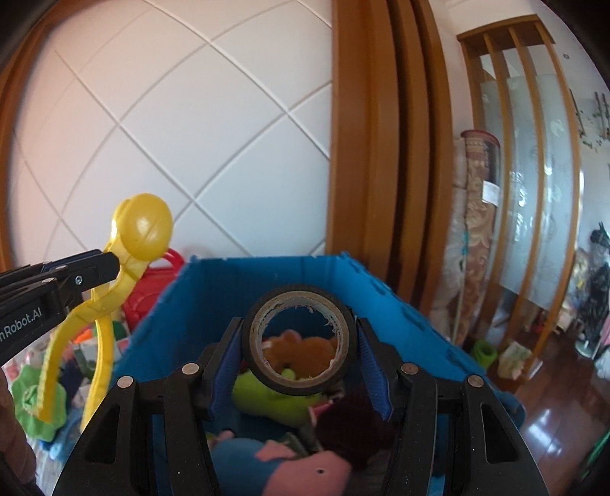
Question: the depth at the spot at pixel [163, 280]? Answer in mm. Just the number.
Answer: 569

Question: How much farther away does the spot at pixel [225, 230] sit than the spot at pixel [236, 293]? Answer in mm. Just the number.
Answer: 136

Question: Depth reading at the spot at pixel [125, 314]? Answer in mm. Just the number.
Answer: 539

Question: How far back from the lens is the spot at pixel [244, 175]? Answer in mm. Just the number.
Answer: 684

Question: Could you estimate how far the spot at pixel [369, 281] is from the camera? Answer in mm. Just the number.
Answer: 443

